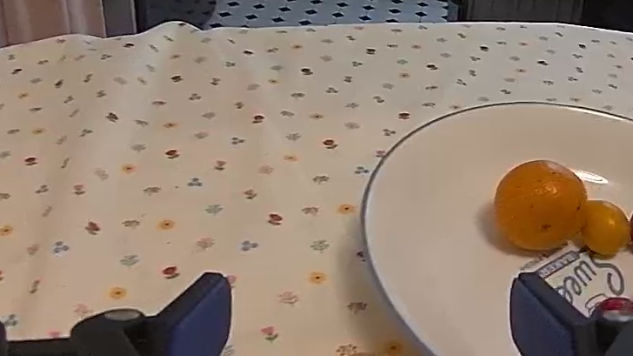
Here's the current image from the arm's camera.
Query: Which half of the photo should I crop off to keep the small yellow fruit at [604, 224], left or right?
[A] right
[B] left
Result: [B]
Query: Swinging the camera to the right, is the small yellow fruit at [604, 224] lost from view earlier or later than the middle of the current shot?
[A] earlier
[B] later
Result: [B]
